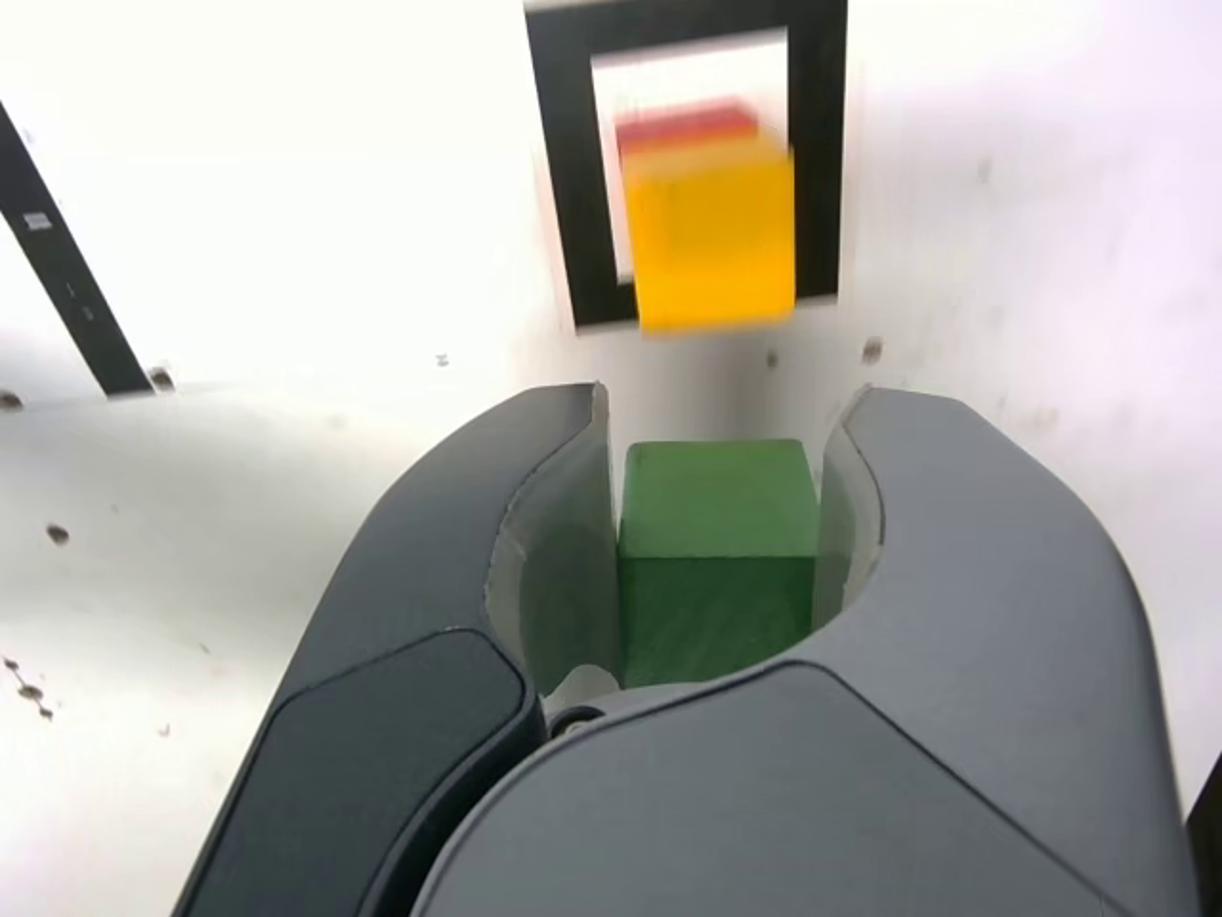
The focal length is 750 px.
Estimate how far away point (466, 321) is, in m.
0.277
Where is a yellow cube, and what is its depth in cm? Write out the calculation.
Position in the image: (713, 239)
Edge pixels: (704, 139), (723, 324)
Size in the image = √((723 - 704)² + (324 - 139)²) = 186 px
Physical size ≈ 4.9 cm
Depth = focal length · physical size / size in the image = 750 · 4.9 / 186 = 19.8 cm
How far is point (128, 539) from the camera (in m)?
0.331
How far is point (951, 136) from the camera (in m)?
0.244
